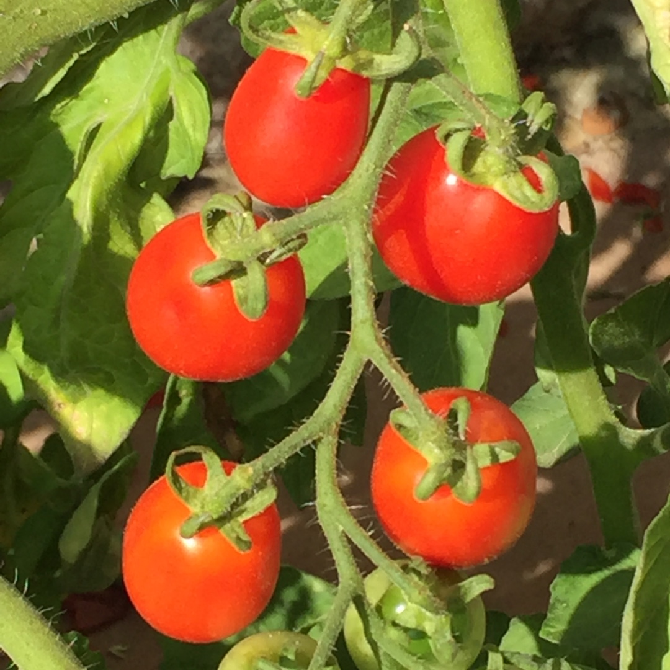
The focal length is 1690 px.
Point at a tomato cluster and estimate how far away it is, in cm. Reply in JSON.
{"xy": [235, 343], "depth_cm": 26.0}
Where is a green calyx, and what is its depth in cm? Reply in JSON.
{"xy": [451, 452], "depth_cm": 24.6}
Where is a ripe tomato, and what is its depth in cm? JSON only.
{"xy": [455, 229], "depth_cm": 25.1}
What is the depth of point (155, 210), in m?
0.336
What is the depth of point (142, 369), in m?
0.334
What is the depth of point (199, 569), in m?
0.257
